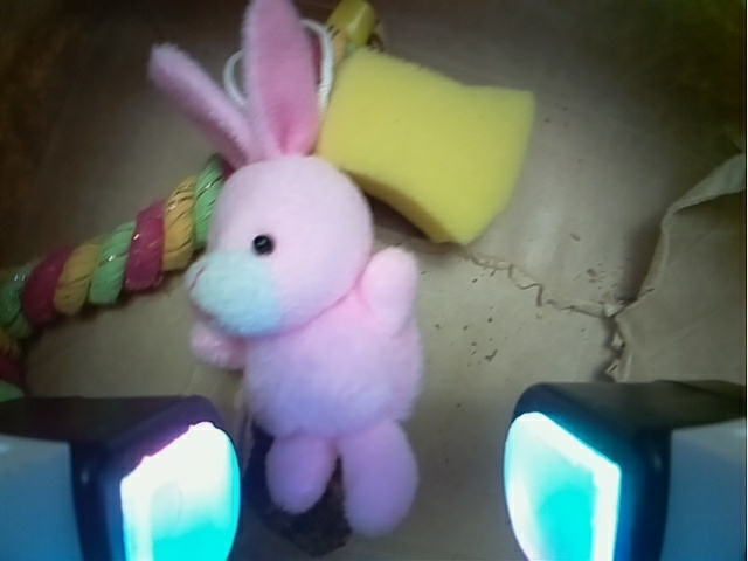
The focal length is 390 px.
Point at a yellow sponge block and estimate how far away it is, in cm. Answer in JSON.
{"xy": [426, 147], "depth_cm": 8.9}
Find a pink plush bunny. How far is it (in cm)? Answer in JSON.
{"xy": [310, 339], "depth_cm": 7.9}
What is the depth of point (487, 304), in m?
0.121
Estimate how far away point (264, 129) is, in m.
0.079
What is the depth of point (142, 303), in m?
0.109
